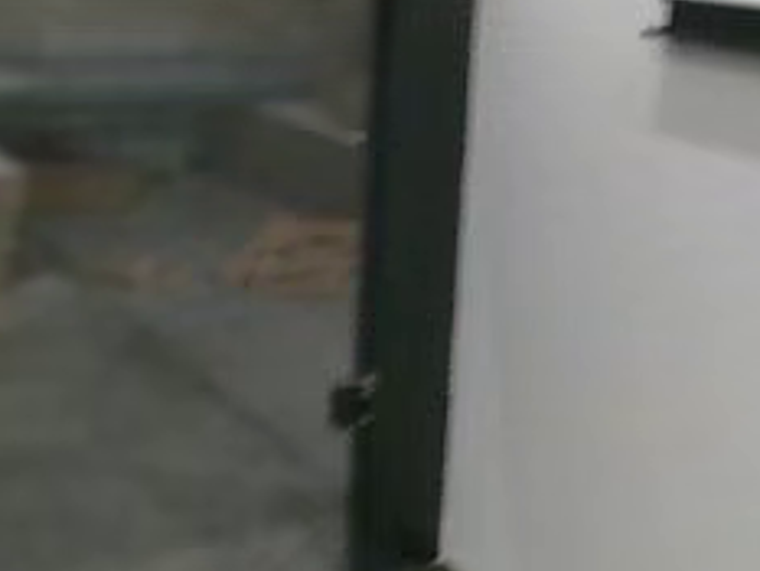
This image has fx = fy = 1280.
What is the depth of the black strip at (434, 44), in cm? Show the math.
Actual size ≈ 15.0 cm
Endpoints: (376, 41), (471, 47)
Apparent size = √((471 - 376)² + (47 - 41)²) = 95 px
Depth = focal length · actual size / apparent size = 1280 · 15.0 / 95 = 202.1 cm
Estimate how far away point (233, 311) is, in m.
1.939
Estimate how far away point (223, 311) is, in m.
1.933
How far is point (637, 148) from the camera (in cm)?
168.0
